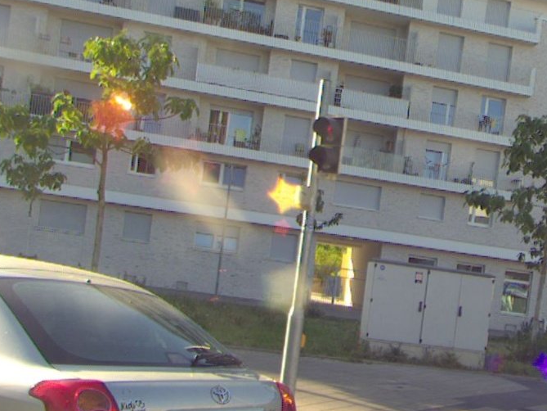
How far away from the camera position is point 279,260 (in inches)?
1661

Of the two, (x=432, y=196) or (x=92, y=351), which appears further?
(x=432, y=196)

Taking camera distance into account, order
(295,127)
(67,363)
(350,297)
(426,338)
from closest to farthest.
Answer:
(67,363) < (426,338) < (295,127) < (350,297)

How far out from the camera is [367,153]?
4164 cm

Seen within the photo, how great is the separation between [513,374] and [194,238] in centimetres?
2744

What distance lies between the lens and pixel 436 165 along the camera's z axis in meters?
42.0

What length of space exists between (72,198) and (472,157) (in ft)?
67.0

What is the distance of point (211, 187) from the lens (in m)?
41.7

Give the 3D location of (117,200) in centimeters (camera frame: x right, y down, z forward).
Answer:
(-746, -16, 4104)

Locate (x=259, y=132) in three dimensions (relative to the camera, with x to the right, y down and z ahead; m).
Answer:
(-0.59, -3.53, 42.42)

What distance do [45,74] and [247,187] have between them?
10.8 m

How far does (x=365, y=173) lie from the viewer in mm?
41574

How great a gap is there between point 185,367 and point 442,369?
483 inches

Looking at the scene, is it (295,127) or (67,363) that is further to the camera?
(295,127)

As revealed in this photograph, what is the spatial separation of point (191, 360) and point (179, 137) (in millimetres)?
38133

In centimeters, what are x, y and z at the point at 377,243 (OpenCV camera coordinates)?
(551, 191, 4242)

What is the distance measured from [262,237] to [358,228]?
5028mm

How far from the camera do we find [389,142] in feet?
142

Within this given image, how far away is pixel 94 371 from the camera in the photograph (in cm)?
330

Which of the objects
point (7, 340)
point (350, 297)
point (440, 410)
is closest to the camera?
point (7, 340)

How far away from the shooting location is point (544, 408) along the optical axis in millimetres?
11841

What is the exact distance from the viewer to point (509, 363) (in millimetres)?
18508

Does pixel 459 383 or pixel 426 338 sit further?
pixel 426 338
